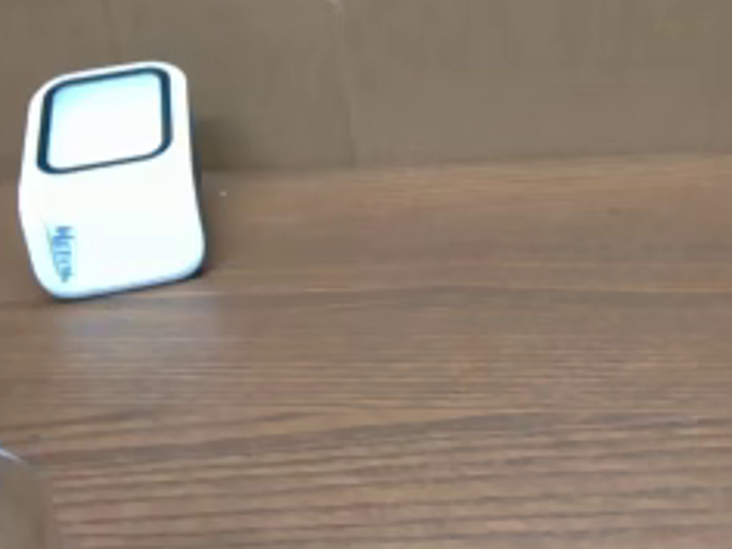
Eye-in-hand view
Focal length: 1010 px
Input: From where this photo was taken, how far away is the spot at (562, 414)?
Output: about 40.7 centimeters
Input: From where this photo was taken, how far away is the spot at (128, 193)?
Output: about 52.7 centimeters
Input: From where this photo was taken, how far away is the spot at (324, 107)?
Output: about 64.0 centimeters
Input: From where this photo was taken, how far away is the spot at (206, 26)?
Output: about 63.1 centimeters
